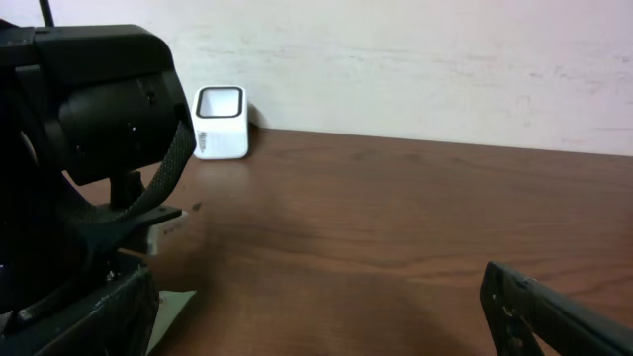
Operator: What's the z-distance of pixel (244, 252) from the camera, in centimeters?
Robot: Estimated at 33.5 centimeters.
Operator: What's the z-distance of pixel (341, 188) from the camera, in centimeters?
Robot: Estimated at 44.4 centimeters.
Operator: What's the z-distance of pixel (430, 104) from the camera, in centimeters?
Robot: Estimated at 55.5 centimeters.
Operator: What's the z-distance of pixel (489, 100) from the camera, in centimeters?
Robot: Estimated at 53.9 centimeters.
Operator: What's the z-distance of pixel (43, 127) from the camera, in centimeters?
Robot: Estimated at 12.7 centimeters.
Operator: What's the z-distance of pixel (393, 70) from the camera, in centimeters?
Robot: Estimated at 53.6 centimeters.
